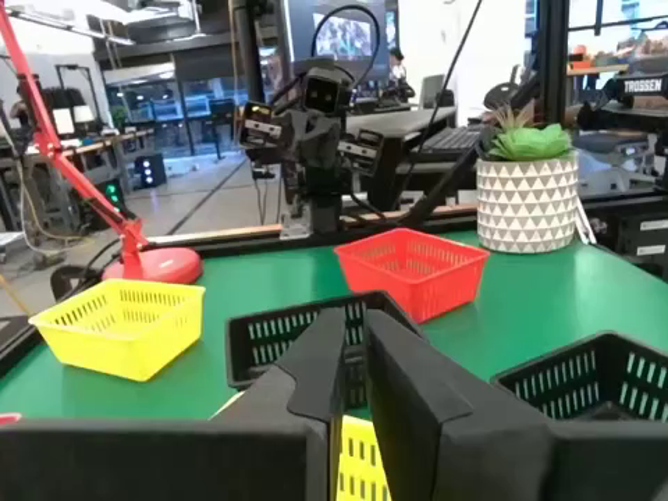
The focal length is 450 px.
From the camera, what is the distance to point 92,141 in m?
4.89

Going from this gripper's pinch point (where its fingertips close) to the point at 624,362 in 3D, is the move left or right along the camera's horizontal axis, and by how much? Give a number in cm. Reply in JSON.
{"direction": "right", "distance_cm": 19.2}

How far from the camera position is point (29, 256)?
12.543 ft

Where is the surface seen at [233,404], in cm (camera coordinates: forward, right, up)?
(6.3, -1.4, -2.2)

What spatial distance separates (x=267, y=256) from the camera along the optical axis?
0.73 metres

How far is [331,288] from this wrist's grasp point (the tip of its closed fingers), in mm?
477

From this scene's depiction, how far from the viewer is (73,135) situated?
4.72 metres

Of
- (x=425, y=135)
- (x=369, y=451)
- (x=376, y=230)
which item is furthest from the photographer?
(x=425, y=135)

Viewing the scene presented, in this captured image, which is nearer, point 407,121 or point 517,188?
point 517,188

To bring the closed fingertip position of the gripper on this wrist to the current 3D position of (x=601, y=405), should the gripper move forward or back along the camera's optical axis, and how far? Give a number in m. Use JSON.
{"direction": "forward", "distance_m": 0.217}

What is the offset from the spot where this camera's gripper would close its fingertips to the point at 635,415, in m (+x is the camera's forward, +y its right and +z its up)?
(0.199, 0.197, -0.090)

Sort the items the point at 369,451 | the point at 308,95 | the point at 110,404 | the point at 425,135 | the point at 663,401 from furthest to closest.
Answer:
the point at 425,135 > the point at 308,95 > the point at 110,404 > the point at 663,401 > the point at 369,451

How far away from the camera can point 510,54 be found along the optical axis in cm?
502.2

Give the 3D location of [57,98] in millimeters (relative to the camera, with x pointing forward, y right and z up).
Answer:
(4574, -2912, 1605)

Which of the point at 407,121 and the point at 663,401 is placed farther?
the point at 407,121

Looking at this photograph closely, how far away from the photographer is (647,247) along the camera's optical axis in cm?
77.3

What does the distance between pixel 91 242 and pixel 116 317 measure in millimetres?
3991

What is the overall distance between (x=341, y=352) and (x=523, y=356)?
0.36 m

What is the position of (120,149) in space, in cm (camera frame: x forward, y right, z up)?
(515.2, -251.1, 118.3)

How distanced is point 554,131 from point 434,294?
0.31 metres

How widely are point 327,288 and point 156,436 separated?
1.815ft

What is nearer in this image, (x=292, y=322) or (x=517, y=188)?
(x=292, y=322)

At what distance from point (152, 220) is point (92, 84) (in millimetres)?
1920

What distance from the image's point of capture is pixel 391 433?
8.3cm

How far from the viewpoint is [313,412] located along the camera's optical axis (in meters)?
0.06

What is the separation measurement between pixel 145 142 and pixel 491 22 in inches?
163.49

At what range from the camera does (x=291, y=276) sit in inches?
25.25
